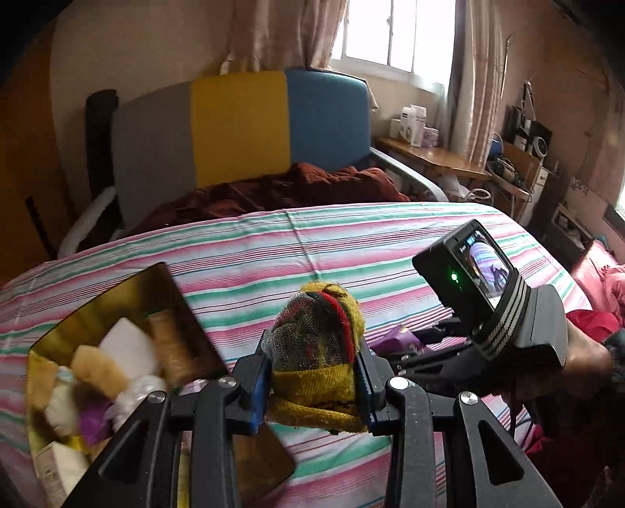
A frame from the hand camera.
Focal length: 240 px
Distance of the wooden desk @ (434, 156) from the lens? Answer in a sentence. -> Looking through the camera, the wooden desk @ (434, 156) is about 96.8 cm away.
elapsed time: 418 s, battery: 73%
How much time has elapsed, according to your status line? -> 418 s
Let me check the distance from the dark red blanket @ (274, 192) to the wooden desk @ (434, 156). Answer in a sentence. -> As the crow flies, the dark red blanket @ (274, 192) to the wooden desk @ (434, 156) is 82.5 cm.
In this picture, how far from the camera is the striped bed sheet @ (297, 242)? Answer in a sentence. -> The striped bed sheet @ (297, 242) lies at roughly 38.9 cm from the camera.
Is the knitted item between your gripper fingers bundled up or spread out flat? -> It is bundled up.
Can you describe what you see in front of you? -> A black gripper holds a bundled yellow and grey knitted item over a striped sheet, with a box of assorted items on the left, a hand holding a device with a small screen on the right, and a chair and a window behind.
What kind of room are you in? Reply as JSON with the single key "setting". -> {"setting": "bedroom"}
